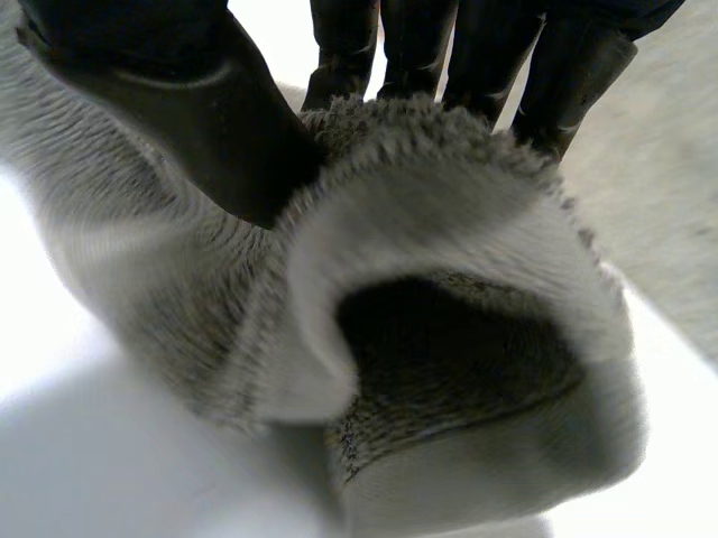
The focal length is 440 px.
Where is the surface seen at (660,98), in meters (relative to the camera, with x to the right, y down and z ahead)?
(0.369, -0.202, 0.528)

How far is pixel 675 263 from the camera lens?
56.1 centimetres

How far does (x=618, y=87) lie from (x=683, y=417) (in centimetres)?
39.0

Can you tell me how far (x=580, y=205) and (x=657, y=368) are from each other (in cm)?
23.2

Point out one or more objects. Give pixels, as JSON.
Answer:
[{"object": "towel", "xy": [471, 248]}]

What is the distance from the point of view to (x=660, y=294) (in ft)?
1.897

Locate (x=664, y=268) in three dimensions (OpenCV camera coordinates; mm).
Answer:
(402, 4, 568)

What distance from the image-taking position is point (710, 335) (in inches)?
22.00

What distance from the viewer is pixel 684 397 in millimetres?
462

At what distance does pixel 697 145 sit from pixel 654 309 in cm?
21.2

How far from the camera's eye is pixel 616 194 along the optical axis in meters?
0.578

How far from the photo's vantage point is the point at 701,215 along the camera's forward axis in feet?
1.754

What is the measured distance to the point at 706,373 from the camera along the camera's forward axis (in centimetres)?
53.9

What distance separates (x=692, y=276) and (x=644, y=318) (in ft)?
0.268

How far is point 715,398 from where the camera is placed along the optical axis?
501 millimetres
